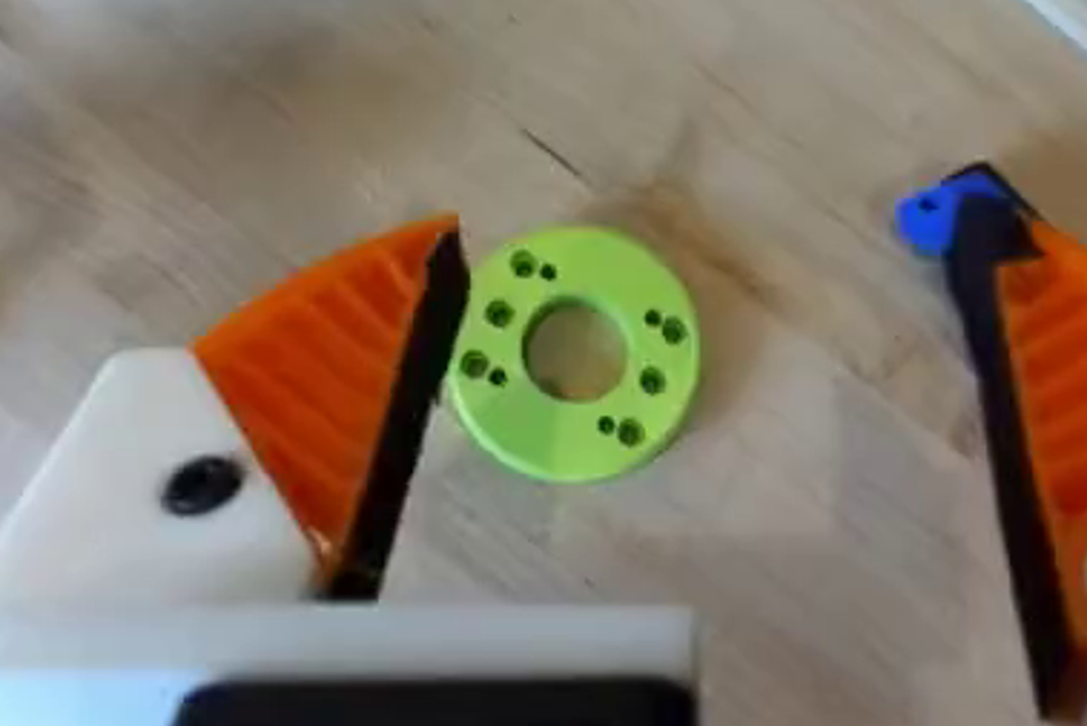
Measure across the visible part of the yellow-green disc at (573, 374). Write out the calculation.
Actual size ≈ 9.0 cm
Edge pixels: (573, 228), (573, 480)
Apparent size = 480 − 228 = 252 px
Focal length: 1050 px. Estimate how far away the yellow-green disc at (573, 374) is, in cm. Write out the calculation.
Depth = focal length × actual size ÷ apparent size = 1050 × 9.0 ÷ 252 = 37.5 cm
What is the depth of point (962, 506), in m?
0.388
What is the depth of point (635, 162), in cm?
41.8
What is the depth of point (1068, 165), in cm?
44.5
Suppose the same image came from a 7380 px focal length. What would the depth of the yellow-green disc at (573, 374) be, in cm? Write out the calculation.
Depth = focal length × actual size ÷ apparent size = 7380 × 9.0 ÷ 252 = 263.6 cm
